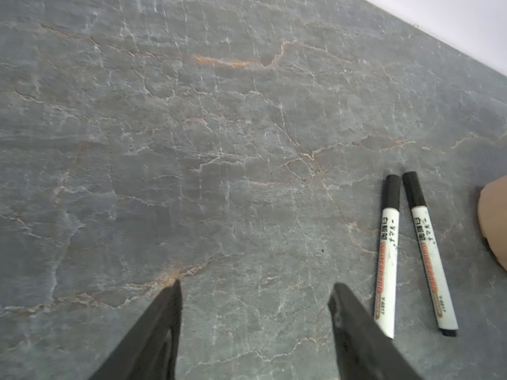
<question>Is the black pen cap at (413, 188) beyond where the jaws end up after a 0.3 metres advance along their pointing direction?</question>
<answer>No.</answer>
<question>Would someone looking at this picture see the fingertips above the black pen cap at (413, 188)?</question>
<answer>No.</answer>
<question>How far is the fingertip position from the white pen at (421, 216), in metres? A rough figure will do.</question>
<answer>0.23 metres.</answer>
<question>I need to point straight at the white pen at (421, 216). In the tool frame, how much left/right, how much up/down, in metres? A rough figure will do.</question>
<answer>Right 0.17 metres, down 0.08 metres.</answer>
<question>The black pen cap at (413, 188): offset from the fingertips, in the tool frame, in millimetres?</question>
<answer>Right 169 millimetres, down 64 millimetres, forward 161 millimetres.</answer>
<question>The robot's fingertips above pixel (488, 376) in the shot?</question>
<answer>Yes.</answer>
